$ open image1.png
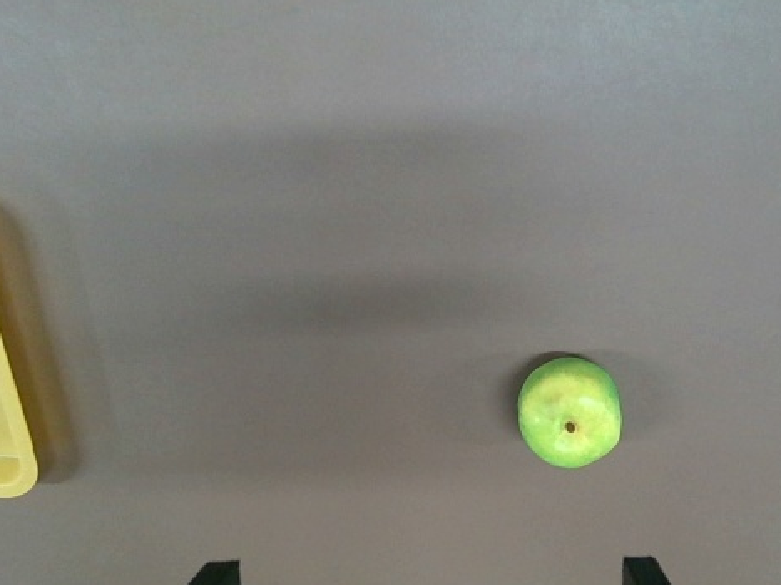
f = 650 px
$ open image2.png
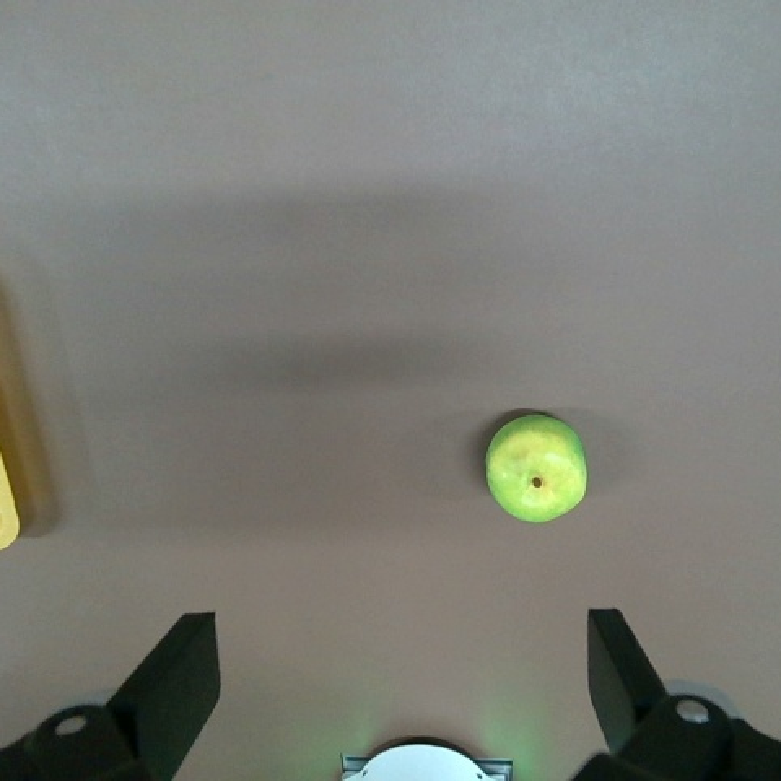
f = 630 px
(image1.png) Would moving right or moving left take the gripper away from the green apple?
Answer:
Left
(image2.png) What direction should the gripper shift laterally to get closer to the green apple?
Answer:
Right
